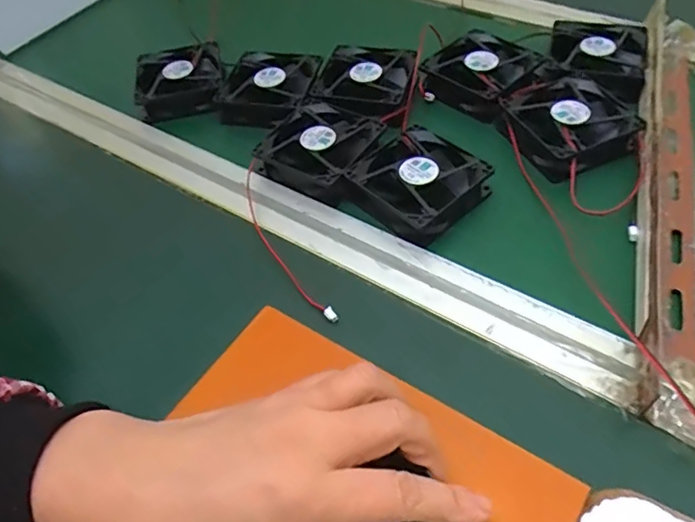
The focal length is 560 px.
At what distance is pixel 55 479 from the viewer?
218mm

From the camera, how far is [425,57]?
492mm

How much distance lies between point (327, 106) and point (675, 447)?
34.2cm

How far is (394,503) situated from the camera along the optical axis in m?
0.218

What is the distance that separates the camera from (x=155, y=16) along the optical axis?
31.01 inches

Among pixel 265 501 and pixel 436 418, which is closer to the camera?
pixel 265 501

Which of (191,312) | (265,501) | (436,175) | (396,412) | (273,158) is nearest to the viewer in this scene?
(265,501)

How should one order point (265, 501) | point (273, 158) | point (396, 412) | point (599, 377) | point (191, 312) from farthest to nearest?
point (191, 312) > point (273, 158) > point (599, 377) > point (396, 412) > point (265, 501)

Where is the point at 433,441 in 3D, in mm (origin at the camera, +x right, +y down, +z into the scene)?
(37, 79, 246)

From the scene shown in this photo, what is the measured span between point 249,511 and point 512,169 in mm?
316

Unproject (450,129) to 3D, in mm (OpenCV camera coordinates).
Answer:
(85, -108, 461)

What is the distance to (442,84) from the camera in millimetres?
489

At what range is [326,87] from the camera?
483mm

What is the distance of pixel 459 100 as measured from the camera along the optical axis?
475 millimetres

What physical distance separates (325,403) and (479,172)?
0.231 meters

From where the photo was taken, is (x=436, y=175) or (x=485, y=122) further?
(x=485, y=122)

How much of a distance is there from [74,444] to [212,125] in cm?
35.2

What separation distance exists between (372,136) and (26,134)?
338mm

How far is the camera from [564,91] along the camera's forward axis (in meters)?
0.455

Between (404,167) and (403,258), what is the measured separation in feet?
0.233

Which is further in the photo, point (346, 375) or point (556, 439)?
point (556, 439)

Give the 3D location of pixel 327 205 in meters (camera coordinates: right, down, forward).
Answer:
(-0.016, -0.043, 0.430)

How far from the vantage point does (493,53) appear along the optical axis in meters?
0.495
